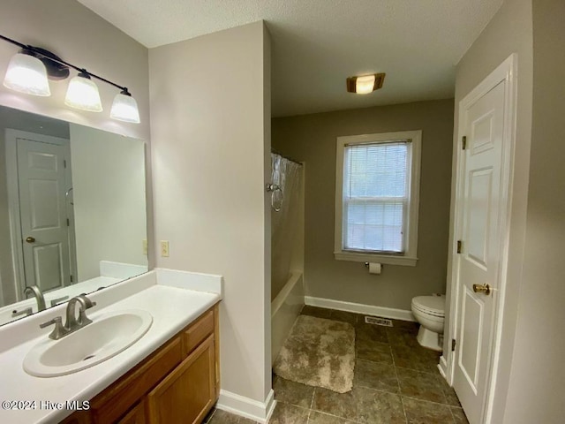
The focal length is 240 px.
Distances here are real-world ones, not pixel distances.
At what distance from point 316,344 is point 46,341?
1.96m

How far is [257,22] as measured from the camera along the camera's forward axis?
1371 mm

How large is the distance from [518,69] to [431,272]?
208 centimetres

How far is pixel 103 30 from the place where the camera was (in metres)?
1.36

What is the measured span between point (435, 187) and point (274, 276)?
1.95m

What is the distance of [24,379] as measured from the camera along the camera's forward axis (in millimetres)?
826

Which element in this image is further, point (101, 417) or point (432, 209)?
point (432, 209)

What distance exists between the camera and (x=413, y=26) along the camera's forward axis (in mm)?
1412

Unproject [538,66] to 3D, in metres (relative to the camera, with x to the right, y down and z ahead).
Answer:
(1.07, -0.61, 0.98)

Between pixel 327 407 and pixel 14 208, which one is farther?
pixel 327 407

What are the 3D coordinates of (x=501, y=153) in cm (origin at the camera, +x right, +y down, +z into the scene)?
(112, -30, 120)

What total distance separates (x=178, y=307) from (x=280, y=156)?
1437mm

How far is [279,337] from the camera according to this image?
2.13 metres

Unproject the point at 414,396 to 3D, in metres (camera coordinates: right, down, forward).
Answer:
(0.93, 1.30, 1.66)

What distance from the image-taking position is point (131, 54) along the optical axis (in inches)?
59.6

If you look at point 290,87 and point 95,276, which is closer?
point 95,276

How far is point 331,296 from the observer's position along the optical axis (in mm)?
2965

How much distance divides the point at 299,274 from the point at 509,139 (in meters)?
2.33

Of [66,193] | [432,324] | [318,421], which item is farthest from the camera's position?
[432,324]

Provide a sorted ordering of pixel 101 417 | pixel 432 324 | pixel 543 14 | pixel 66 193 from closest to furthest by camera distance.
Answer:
pixel 101 417
pixel 543 14
pixel 66 193
pixel 432 324

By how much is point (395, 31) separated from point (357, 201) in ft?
5.54

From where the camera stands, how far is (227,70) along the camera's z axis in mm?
1440

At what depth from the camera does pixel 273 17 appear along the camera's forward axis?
1.34m
